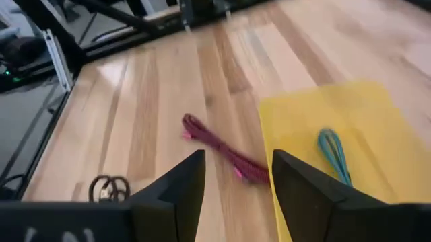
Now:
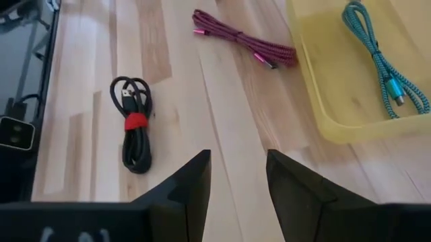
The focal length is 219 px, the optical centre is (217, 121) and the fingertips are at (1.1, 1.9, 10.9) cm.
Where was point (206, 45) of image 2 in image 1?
[192, 147]
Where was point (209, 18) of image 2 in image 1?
[197, 124]
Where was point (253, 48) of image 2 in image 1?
[233, 161]
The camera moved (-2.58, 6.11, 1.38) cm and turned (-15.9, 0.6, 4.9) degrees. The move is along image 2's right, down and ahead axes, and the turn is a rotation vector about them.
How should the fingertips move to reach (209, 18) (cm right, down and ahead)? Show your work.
Same point in image 1: (197, 124)
Lens distortion: small
Corrected for the turn = (197, 124) rotated by (15.9, -0.6, -4.9) degrees = (192, 64)
Parallax in y = 64 − 18 = 46 px
Pixels from centre = 64 − 121 = -57 px
Depth = (focal length × move down − pixels from centre × move ahead) / parallax = (219 × 6.11 − (-57) × 1.38) / 46 = (1338.09 − (-78.66)) / 46 = 1416.75 / 46 = 30.8 cm
Right of the camera ≈ -1.1 cm
Down from the camera ≈ -14.7 cm
Offset = (right, down, depth) − fingertips = (-1.1, -14.7, 30.8) − (1.1, 1.9, 10.9) = (-2.2, -16.6, 19.9) cm
Would the fingertips close on that exact spot? no
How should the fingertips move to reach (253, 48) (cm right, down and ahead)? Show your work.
Same point in image 1: (233, 161)
Lens distortion: small
Corrected for the turn = (233, 161) rotated by (15.9, -0.6, -4.9) degrees = (231, 98)
Parallax in y = 98 − 48 = 50 px
Pixels from centre = 98 − 121 = -23 px
Depth = (focal length × move down − pixels from centre × move ahead) / parallax = (219 × 6.11 − (-23) × 1.38) / 50 = (1338.09 − (-31.74)) / 50 = 1369.83 / 50 = 27.4 cm
Right of the camera = (x − centre x) × depth / focal length = (253 − 217) × 27.4 / 219 = 4.5 cm
Down from the camera = (y − centre y) × depth / focal length = (48 − 121) × 27.4 / 219 = -9.1 cm
Offset = (right, down, depth) − fingertips = (4.5, -9.1, 27.4) − (1.1, 1.9, 10.9) = (3.4, -11.0, 16.5) cm
Would the fingertips close on that exact spot? no
